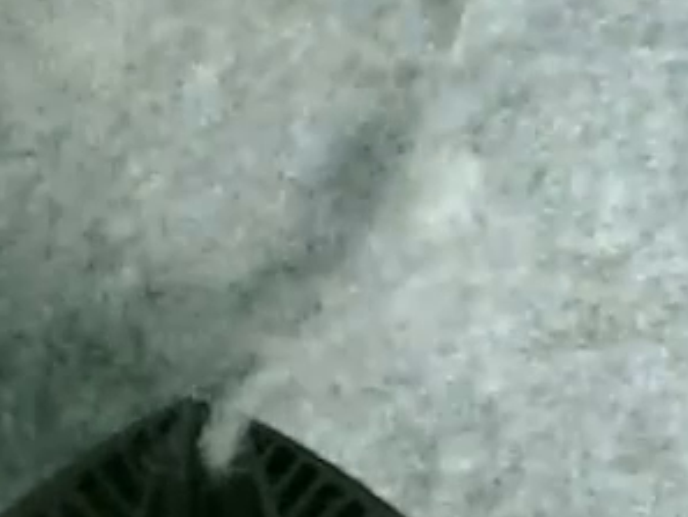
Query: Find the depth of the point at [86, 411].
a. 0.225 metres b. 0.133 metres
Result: b
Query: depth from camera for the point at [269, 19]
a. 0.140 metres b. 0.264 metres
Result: a
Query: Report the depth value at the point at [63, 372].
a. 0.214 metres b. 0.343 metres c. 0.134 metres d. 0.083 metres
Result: c
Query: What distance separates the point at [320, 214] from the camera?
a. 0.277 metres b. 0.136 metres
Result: b
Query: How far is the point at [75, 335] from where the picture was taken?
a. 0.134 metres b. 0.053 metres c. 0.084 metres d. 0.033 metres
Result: a
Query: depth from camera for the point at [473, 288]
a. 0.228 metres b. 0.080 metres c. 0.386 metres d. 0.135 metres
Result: d
